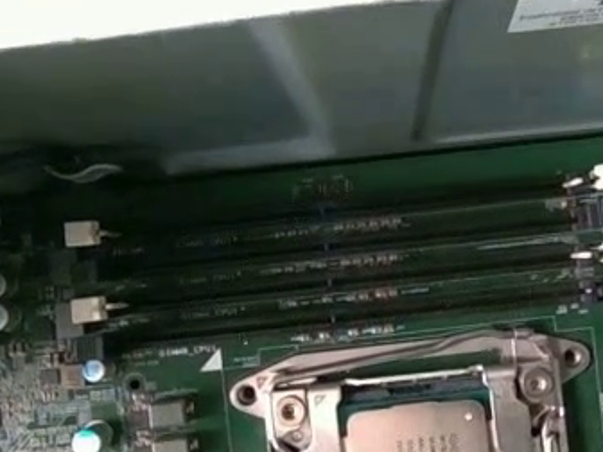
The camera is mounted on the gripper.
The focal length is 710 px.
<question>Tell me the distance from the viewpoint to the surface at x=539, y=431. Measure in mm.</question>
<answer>191</answer>
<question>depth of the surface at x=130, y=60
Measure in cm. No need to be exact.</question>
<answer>12</answer>
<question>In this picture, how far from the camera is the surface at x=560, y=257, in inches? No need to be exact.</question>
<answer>8</answer>
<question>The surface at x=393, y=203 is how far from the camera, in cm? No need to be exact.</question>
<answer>20</answer>
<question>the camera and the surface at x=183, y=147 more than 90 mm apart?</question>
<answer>Yes.</answer>
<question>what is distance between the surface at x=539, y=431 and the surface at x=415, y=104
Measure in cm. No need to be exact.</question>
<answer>10</answer>
